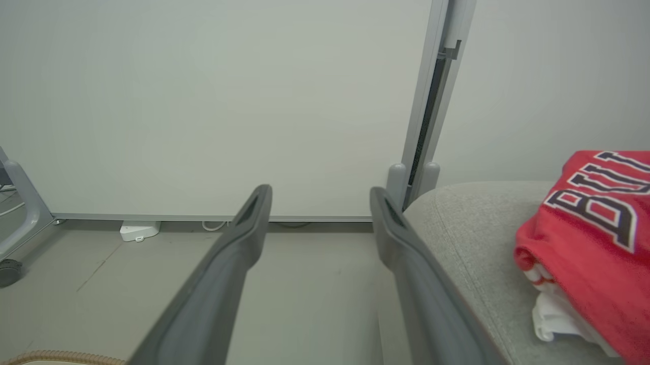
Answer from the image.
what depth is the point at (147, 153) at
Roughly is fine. 56 cm
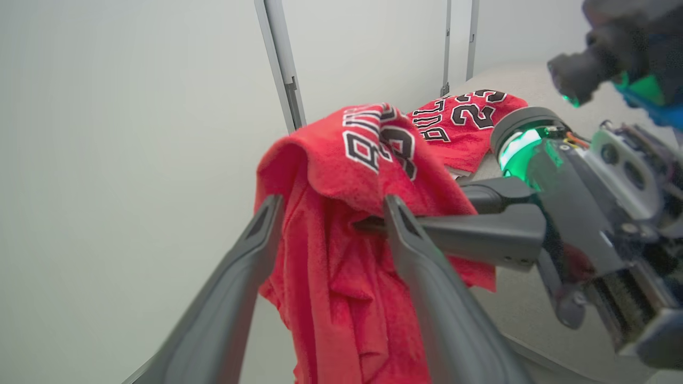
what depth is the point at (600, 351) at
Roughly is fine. 32 cm
